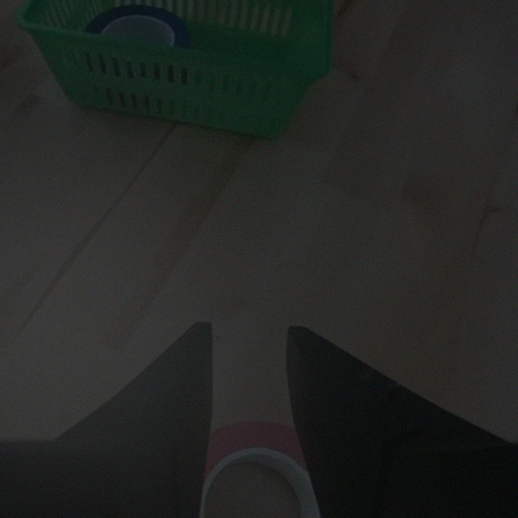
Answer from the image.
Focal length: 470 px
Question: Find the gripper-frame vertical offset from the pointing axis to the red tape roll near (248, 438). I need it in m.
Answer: 0.062 metres down in the wrist view.

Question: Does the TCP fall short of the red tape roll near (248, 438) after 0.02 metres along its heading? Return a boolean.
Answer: true

